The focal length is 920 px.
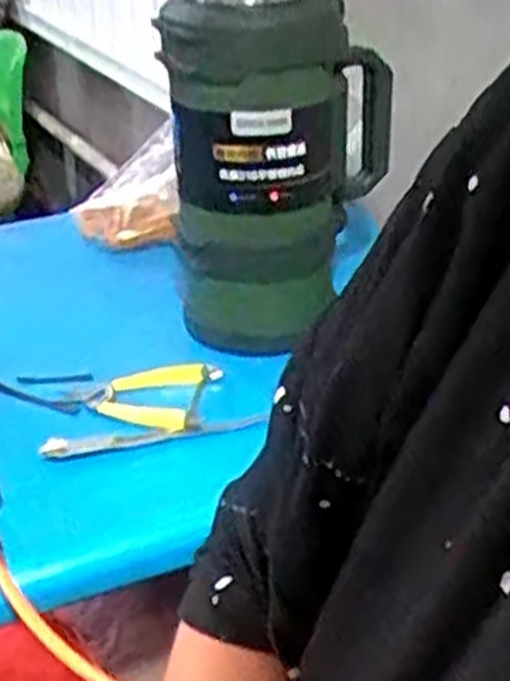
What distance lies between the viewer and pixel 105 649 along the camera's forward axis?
3.307 feet

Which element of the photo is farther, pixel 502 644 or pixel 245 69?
pixel 245 69

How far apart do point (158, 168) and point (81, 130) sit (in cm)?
106.8

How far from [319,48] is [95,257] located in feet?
1.298

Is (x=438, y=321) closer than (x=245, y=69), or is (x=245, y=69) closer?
(x=438, y=321)

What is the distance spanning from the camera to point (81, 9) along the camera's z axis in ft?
5.790

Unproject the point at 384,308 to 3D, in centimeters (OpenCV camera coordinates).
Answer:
(3.9, -0.9, 28.1)

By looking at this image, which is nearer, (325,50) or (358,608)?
(358,608)

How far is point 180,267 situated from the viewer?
3.371 ft

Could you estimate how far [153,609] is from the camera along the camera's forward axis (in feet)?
3.349

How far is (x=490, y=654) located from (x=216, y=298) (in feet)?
2.098

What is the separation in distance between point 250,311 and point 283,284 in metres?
0.039

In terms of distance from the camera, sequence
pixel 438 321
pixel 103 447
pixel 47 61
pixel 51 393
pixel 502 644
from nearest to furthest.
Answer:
pixel 502 644
pixel 438 321
pixel 103 447
pixel 51 393
pixel 47 61

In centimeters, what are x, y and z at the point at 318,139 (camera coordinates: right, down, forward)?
(5.2, -16.3, 77.9)

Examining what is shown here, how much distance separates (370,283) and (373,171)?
0.600m

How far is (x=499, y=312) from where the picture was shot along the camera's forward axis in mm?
243

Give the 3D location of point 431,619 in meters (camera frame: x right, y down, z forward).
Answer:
(0.044, 0.070, 0.225)

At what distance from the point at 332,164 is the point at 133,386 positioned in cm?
25.6

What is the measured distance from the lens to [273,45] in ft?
2.431

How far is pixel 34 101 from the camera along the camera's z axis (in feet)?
6.228

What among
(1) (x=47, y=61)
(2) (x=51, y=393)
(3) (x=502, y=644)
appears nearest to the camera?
(3) (x=502, y=644)

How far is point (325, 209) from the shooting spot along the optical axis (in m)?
0.841

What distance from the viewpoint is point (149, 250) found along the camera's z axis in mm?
1042
